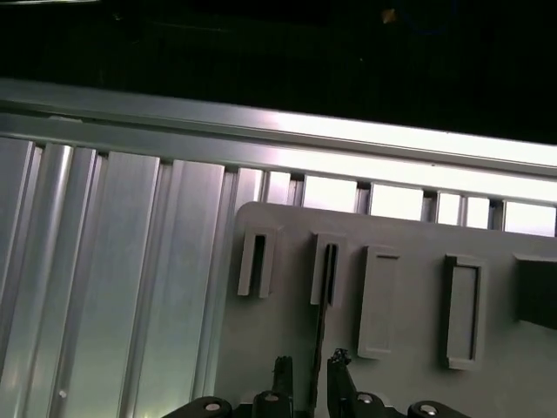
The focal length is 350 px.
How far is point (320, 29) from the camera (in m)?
1.009
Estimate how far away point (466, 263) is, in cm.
18.3
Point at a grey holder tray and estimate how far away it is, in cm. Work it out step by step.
Location: (430, 300)
Endpoints: (386, 397), (406, 221)
Span in pixels = sqrt((406 - 386)^2 + (397 - 221)^2) = 177 px
True span: about 9.8 cm
Depth = focal length * true span / span in pixels = 350 * 9.8 / 177 = 19.4 cm
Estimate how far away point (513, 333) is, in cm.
19.2
